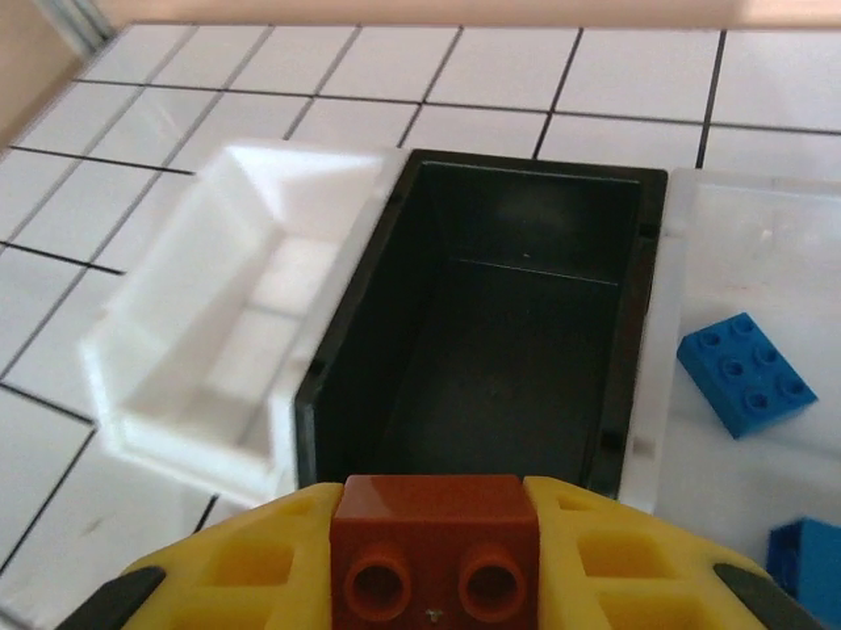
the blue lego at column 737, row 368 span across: 3.5 centimetres
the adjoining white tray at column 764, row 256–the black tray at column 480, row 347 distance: 13.8 centimetres
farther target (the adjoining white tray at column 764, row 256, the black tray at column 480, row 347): the black tray
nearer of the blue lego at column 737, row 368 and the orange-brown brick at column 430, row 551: the orange-brown brick
